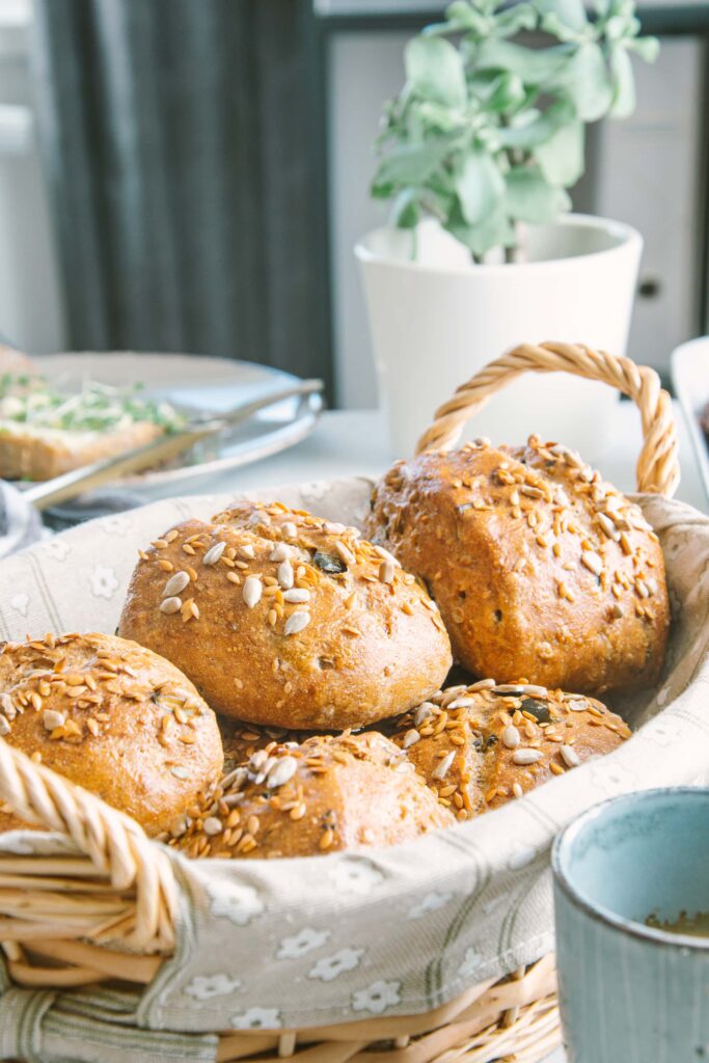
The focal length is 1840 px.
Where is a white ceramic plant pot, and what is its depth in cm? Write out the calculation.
Pixel: (495, 319)
Edge pixels: (372, 341), (631, 306)
Size in the image = sqrt((631 - 372)^2 + (341 - 306)^2) = 261 px
Real size ≈ 12.9 cm
Distance from the camera = focal length * real size / size in the image = 1840 * 12.9 / 261 = 90.9 cm
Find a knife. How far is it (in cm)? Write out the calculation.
Pixel: (154, 450)
Edge pixels: (29, 500), (320, 382)
Size in the image = sqrt((320 - 29)^2 + (500 - 382)^2) = 314 px
Real size ≈ 15.1 cm
Distance from the camera = focal length * real size / size in the image = 1840 * 15.1 / 314 = 88.5 cm
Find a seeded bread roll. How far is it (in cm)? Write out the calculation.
Pixel: (285, 618)
Edge pixels: (133, 576), (448, 665)
Size in the image = sqrt((448 - 133)^2 + (665 - 576)^2) = 327 px
Real size ≈ 11.3 cm
Distance from the camera = focal length * real size / size in the image = 1840 * 11.3 / 327 = 63.6 cm
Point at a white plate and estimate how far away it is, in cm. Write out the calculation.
Pixel: (194, 398)
Edge pixels: (33, 359), (307, 434)
Size in the image = sqrt((307 - 33)^2 + (434 - 359)^2) = 284 px
Real size ≈ 16.1 cm
Distance from the camera = focal length * real size / size in the image = 1840 * 16.1 / 284 = 104.3 cm
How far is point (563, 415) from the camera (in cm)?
91.9
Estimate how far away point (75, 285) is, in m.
1.503
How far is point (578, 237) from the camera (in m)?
0.967
